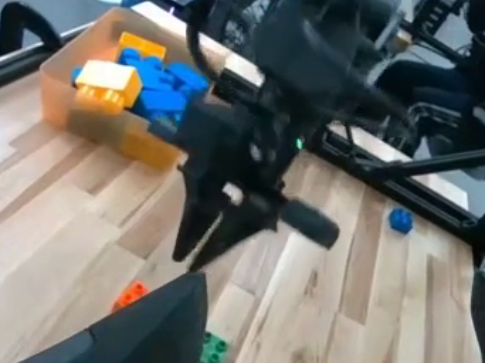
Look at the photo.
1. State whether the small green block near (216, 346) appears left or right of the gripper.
left
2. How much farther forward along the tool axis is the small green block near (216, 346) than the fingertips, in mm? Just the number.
277
